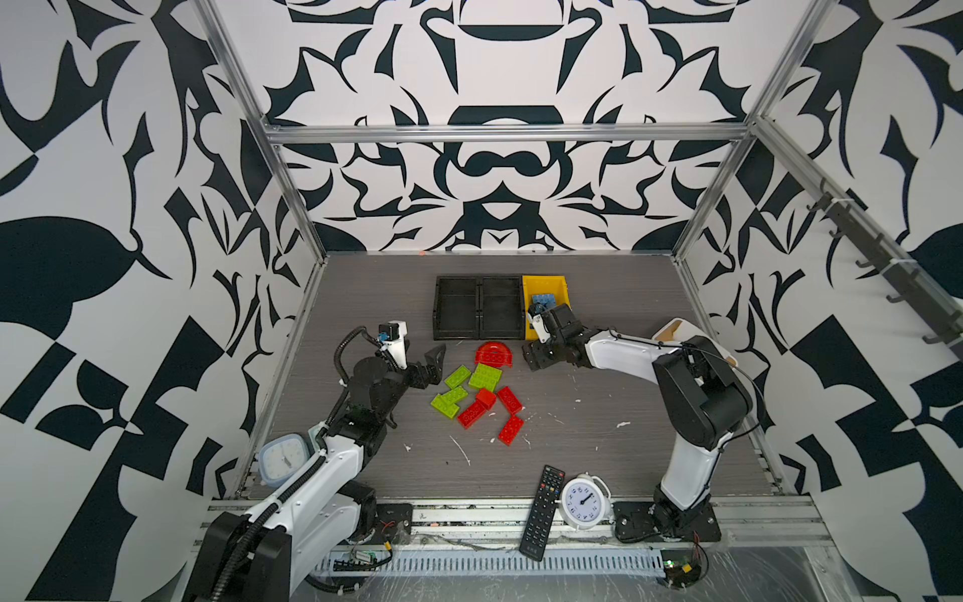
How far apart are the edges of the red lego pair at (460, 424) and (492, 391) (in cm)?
10.7
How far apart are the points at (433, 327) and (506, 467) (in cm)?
38.0
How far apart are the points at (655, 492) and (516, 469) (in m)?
0.28
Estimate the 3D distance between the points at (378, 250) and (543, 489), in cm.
88.0
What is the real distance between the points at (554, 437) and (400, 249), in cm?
75.9
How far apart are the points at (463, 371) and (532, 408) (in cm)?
19.3
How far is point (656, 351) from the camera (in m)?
0.57
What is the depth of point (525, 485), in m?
0.81
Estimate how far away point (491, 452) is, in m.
0.85
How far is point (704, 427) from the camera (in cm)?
49.2
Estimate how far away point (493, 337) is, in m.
1.01
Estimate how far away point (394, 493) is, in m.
0.80
